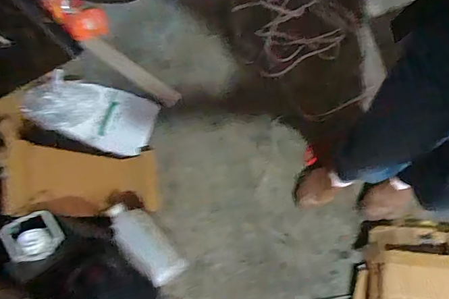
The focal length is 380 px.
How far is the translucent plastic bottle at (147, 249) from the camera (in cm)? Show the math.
Opposite edges: (113, 205), (172, 280)
True size ≈ 23.8 cm
Apparent size = √((172 − 113)² + (280 − 205)²) = 95 px
Depth = focal length × true size / apparent size = 380 × 23.8 / 95 = 95.2 cm
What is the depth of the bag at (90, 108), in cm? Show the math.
Opposite edges: (24, 92), (152, 134)
True size ≈ 40.7 cm
Apparent size = √((152 − 24)² + (134 − 92)²) = 135 px
Depth = focal length × true size / apparent size = 380 × 40.7 / 135 = 114.6 cm
